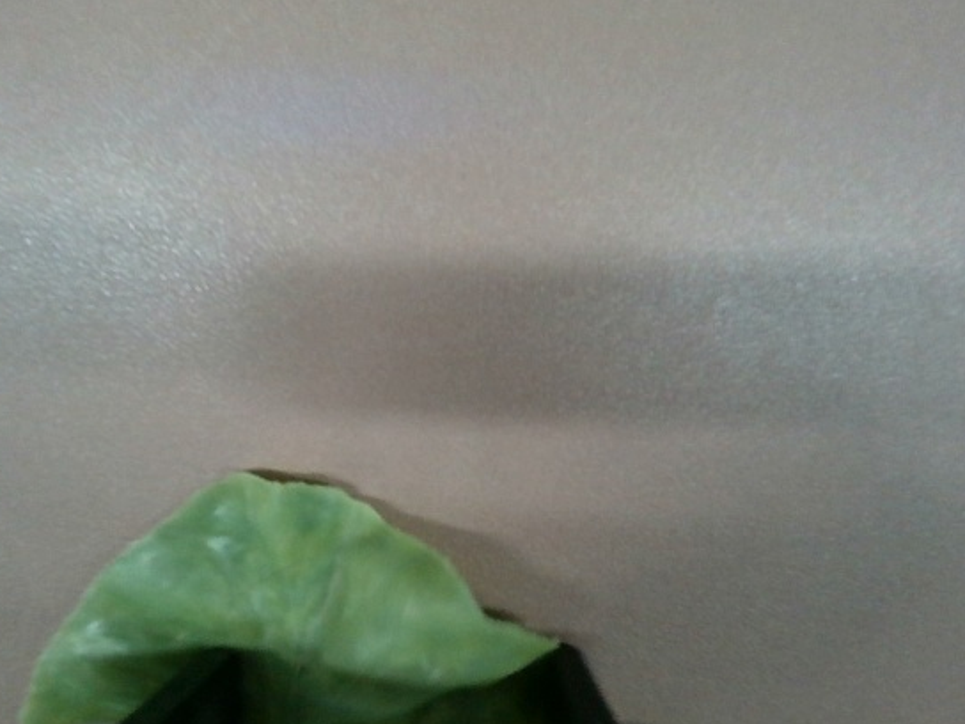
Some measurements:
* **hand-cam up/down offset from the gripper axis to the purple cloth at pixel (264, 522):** not in the image
